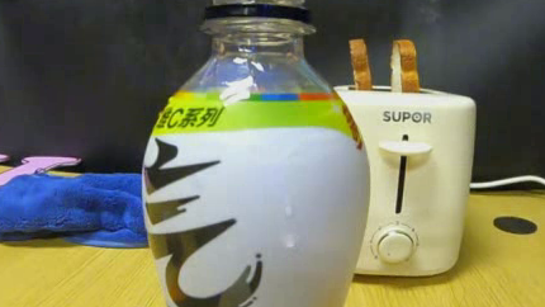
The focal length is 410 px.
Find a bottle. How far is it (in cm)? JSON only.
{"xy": [255, 171], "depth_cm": 9.3}
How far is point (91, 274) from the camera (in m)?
0.349
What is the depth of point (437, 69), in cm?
61.4
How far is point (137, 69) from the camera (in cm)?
71.7
